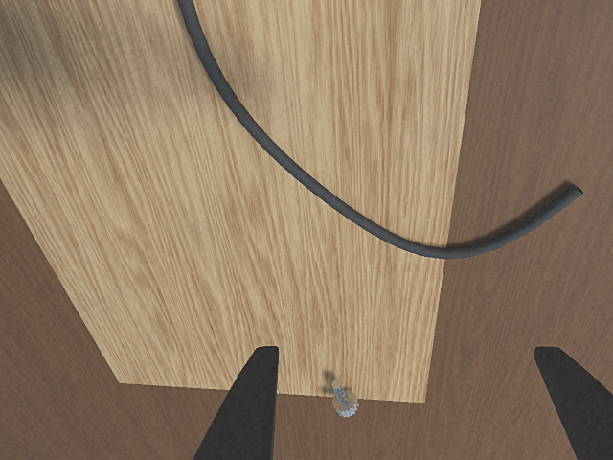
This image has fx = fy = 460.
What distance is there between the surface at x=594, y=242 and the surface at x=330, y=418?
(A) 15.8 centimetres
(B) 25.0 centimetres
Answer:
B
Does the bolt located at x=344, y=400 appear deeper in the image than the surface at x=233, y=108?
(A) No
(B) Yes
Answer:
B
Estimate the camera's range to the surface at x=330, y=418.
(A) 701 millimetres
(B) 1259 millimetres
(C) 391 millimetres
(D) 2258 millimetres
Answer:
C
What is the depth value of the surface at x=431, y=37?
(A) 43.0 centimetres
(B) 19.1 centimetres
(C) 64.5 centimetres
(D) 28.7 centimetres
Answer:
B
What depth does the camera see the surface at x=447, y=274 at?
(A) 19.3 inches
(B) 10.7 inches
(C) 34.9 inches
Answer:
B
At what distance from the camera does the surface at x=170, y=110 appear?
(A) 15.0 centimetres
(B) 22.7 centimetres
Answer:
B
